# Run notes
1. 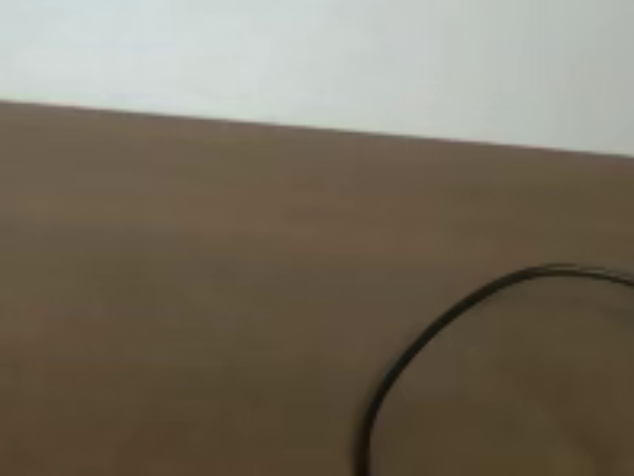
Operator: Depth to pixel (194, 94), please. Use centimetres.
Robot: ~65.0 cm
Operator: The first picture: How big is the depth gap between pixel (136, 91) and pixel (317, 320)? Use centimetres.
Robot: ~20.2 cm
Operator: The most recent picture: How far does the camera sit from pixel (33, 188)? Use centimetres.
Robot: ~56.7 cm
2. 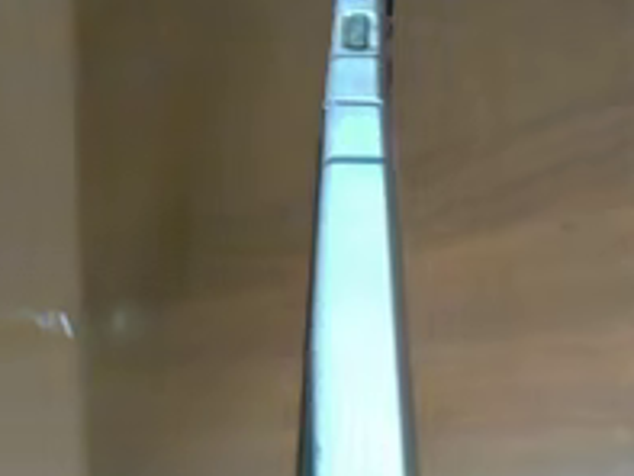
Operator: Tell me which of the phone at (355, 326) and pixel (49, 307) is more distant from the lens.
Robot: Pixel (49, 307)
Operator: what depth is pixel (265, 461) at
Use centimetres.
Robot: ~64.6 cm
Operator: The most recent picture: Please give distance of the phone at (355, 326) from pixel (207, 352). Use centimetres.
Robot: ~63.7 cm
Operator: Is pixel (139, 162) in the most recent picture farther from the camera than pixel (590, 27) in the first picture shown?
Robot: Yes
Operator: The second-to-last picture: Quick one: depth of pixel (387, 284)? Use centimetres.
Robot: ~48.3 cm
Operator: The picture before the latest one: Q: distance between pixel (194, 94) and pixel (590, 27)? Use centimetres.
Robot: ~24.0 cm
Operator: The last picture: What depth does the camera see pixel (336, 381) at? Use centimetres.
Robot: ~8.9 cm
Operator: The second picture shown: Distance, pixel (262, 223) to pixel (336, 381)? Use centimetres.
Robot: ~57.6 cm
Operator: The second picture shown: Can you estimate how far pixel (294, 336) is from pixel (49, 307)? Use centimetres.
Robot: ~36.1 cm
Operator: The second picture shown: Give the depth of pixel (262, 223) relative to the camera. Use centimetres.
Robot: ~66.3 cm
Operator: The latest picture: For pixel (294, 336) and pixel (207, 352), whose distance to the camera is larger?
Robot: Pixel (207, 352)
